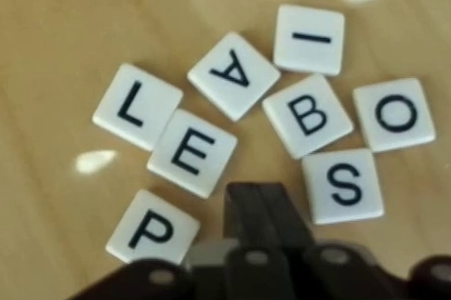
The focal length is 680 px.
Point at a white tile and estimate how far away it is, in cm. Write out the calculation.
Pixel: (233, 74)
Edges: (209, 51), (257, 99)
Span in pixels = sqrt((257 - 209)^2 + (99 - 51)^2) = 68 px
Actual span: about 1.9 cm
Depth = focal length * actual span / span in pixels = 680 * 1.9 / 68 = 19.0 cm
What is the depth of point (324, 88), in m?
0.186
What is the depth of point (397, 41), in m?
0.195
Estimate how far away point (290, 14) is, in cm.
19.1
